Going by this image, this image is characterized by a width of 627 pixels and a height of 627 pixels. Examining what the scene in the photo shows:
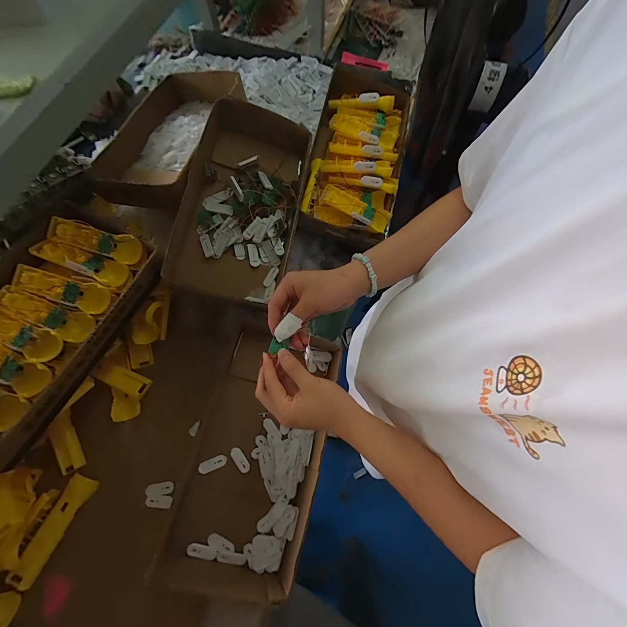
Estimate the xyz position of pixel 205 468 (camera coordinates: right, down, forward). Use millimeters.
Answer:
(-199, 285, 547)

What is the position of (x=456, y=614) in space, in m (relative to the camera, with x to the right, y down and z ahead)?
(0.492, 1.036, 1.024)

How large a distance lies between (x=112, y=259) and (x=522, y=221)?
61.1 centimetres

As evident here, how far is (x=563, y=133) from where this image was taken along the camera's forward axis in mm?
193

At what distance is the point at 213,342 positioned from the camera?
0.652 metres

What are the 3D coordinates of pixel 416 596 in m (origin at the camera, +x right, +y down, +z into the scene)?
(0.371, 1.018, 1.069)

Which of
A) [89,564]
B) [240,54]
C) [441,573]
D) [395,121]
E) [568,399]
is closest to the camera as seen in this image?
[568,399]

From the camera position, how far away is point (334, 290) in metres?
0.378

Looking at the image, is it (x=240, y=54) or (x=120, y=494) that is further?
(x=240, y=54)

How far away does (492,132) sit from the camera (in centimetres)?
33.6

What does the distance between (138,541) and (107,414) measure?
0.236 meters

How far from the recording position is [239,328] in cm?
63.5

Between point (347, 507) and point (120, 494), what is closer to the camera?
point (120, 494)

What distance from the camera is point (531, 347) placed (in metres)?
0.177

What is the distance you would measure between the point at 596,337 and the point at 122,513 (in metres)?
0.735

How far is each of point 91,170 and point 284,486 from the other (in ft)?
2.345

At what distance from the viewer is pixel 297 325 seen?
15.09 inches

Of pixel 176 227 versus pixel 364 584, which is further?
pixel 364 584

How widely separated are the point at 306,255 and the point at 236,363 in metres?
0.305

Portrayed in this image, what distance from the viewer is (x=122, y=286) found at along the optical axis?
53.8cm

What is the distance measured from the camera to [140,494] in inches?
22.75

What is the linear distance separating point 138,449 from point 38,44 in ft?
2.077

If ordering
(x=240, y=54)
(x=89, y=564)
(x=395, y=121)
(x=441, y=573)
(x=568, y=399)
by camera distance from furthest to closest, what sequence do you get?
(x=441, y=573), (x=240, y=54), (x=395, y=121), (x=89, y=564), (x=568, y=399)
